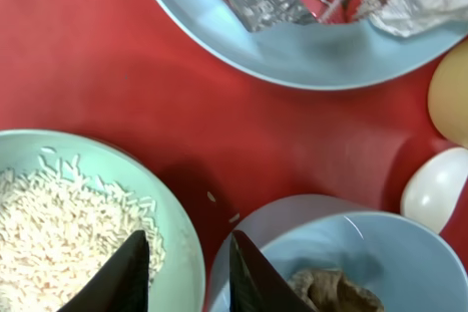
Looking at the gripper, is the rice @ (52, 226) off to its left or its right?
Left.
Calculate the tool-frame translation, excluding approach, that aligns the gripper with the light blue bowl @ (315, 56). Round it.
6 cm to the right, then 4 cm up.
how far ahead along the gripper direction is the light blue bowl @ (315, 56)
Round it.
8 cm.
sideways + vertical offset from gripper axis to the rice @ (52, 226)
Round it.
6 cm to the left, then 3 cm down.
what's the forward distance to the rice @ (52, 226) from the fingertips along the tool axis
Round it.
4 cm.
